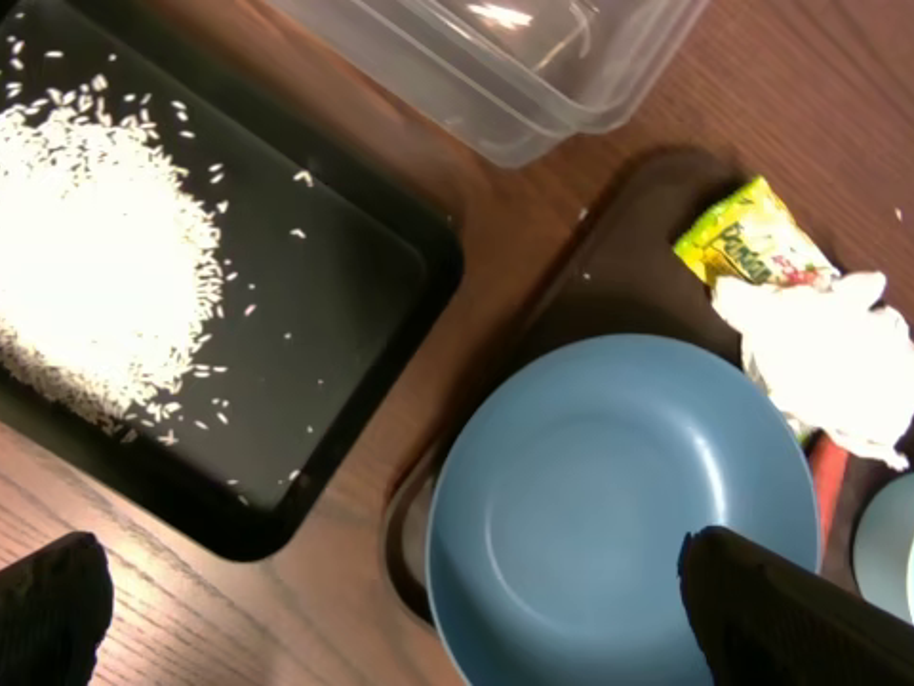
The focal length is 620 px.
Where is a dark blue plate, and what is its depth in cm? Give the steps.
Pixel: (625, 448)
Edges: (432, 512), (815, 508)
Size in the image = √((815 − 432)² + (512 − 508)²) = 383 px
Real size ≈ 19.2 cm
Depth = focal length × real size / size in the image = 620 × 19.2 / 383 = 31.1 cm
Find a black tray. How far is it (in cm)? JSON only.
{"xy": [355, 286], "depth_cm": 32.6}
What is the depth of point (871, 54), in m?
0.380
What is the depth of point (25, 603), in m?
0.078
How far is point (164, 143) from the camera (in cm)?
31.4
